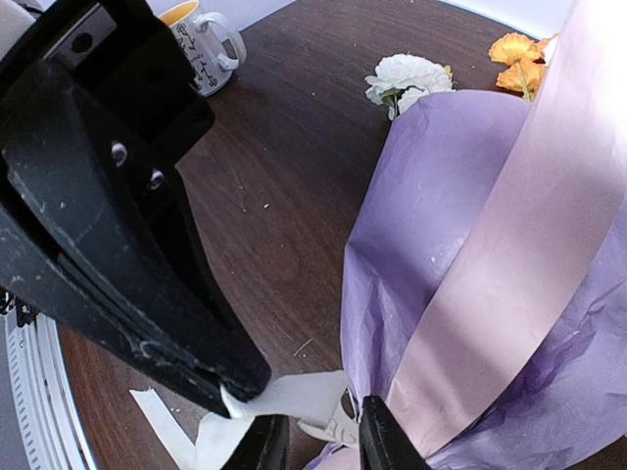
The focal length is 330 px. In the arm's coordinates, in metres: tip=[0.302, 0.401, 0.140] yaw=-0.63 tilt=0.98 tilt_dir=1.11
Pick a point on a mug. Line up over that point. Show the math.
Mug: at (206, 53)
Going straight down, the gripper lands at: (323, 410)
Offset right in the picture ≈ -0.157 m
Offset up in the picture ≈ 0.382 m
Picture right, in the arm's axes = (cos(yaw), sin(yaw)) = (cos(-0.63), sin(-0.63)) = (0.808, -0.589)
Picture up, in the arm's axes = (-sin(yaw), cos(yaw)) = (0.589, 0.808)
Move = offset right * picture right + offset up * picture up = -0.157 * (0.808, -0.589) + 0.382 * (0.589, 0.808) = (0.098, 0.401) m
New position = tip + move = (0.302, 0.401) + (0.098, 0.401) = (0.400, 0.802) m
Length of the move = sqrt(0.098^2 + 0.401^2) = 0.413 m
Lined up to begin with (within 0.02 m)? 0.413 >= 0.02, so no
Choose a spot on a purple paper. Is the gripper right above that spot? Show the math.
Purple paper: at (562, 410)
Going straight down, the gripper lands at: (323, 410)
Offset right in the picture ≈ 0.100 m
Offset up in the picture ≈ -0.015 m
Picture right, in the arm's axes = (cos(yaw), sin(yaw)) = (cos(-0.63), sin(-0.63)) = (0.808, -0.589)
Picture up, in the arm's axes = (-sin(yaw), cos(yaw)) = (0.589, 0.808)
Move = offset right * picture right + offset up * picture up = 0.100 * (0.808, -0.589) + (-0.015) * (0.589, 0.808) = (0.072, -0.071) m
New position = tip + move = (0.302, 0.401) + (0.072, -0.071) = (0.374, 0.330) m
Length of the move = sqrt(0.072^2 + (-0.071)^2) = 0.101 m
Lined up (within 0.02 m)? 0.101 >= 0.02, so no
